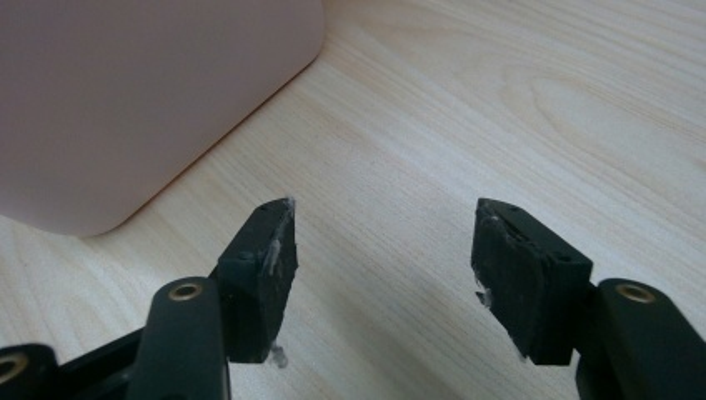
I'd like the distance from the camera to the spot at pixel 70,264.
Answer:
roughly 14.1 cm
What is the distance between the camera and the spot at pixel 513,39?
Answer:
roughly 17.3 cm
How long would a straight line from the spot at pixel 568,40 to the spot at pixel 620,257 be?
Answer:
roughly 10.6 cm
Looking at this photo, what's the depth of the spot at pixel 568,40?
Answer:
roughly 17.0 cm
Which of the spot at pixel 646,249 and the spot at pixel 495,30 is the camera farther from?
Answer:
the spot at pixel 495,30
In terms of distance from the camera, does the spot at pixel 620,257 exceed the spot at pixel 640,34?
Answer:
nope
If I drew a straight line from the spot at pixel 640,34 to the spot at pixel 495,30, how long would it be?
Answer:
roughly 6.6 cm
